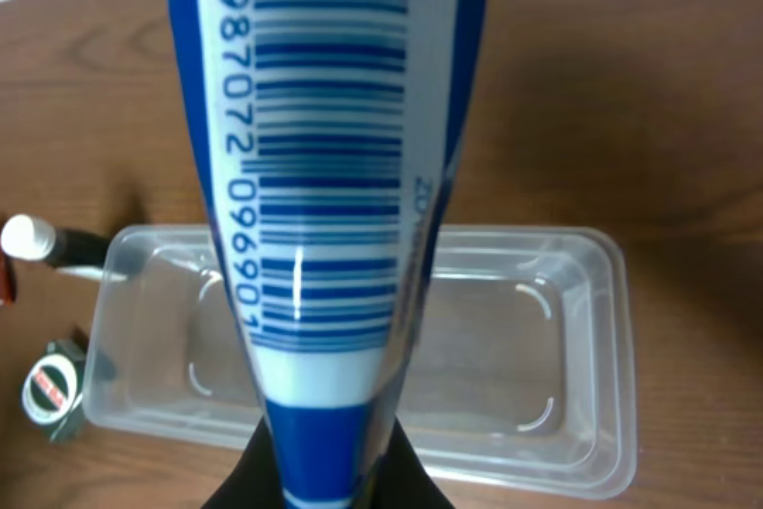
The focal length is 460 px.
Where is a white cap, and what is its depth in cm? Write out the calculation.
Location: (28, 233)
Edges: (1, 232), (54, 243)
Size in pixels = √((54 - 1)² + (243 - 232)²) = 54 px
Physical size ≈ 3.7 cm
Distance = focal length · physical size / size in pixels = 460 · 3.7 / 54 = 31.5 cm
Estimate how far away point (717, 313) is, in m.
0.299
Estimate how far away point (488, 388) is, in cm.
32.5
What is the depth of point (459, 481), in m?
0.316
